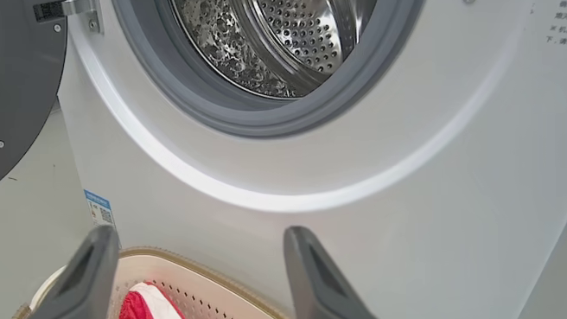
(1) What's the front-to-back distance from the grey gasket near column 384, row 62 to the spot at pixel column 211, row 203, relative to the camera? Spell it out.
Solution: fourteen centimetres
